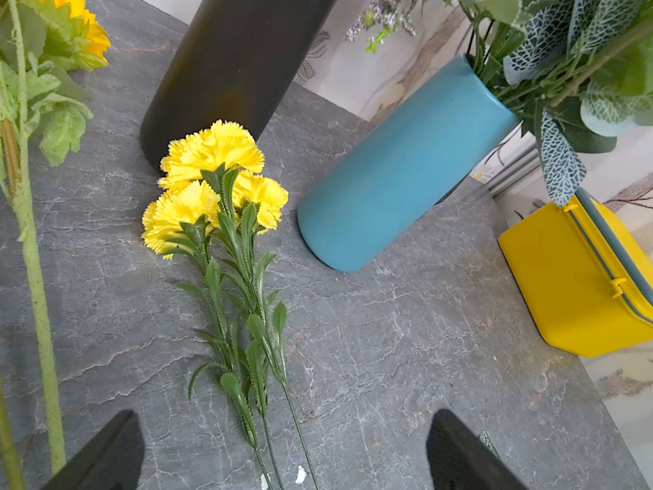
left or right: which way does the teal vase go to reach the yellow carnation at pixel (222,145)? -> left
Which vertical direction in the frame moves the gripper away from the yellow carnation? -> down
